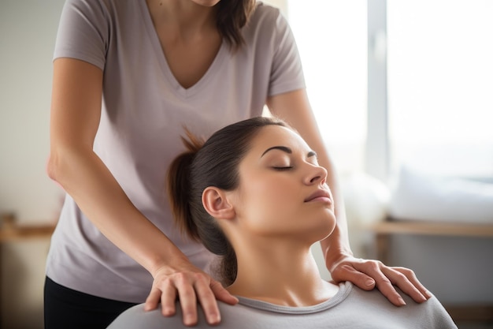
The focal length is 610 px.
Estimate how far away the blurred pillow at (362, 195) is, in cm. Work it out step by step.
Edge pixels: (364, 172), (364, 226)
Real size: about 28.1 cm
Size in pixels = 226 - 172 = 54 px
Distance = focal length * real size / size in pixels = 610 * 28.1 / 54 = 317.4 cm
